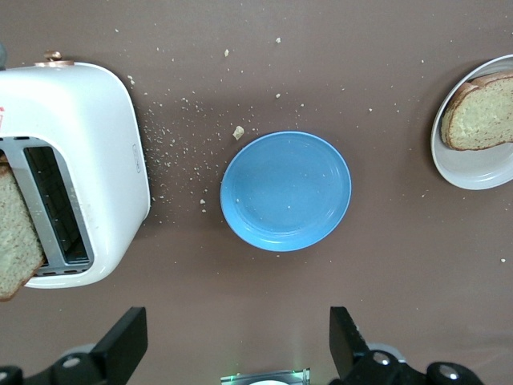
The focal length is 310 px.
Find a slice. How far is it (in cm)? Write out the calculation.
Location: (478, 116)
Opposite edges: (476, 79), (476, 149)
Size in pixels = 149 - 79 = 70 px
Physical size ≈ 10.4 cm
Distance = focal length · physical size / size in pixels = 310 · 10.4 / 70 = 46.1 cm
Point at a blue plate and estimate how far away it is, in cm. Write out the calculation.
Location: (285, 186)
Opposite edges: (220, 191), (350, 191)
Size in pixels = 350 - 220 = 130 px
Physical size ≈ 19.6 cm
Distance = focal length · physical size / size in pixels = 310 · 19.6 / 130 = 46.7 cm
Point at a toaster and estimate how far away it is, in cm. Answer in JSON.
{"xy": [70, 139], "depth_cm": 27.3}
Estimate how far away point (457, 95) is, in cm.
42.3
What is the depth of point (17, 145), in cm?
27.3
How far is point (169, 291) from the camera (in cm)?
55.4
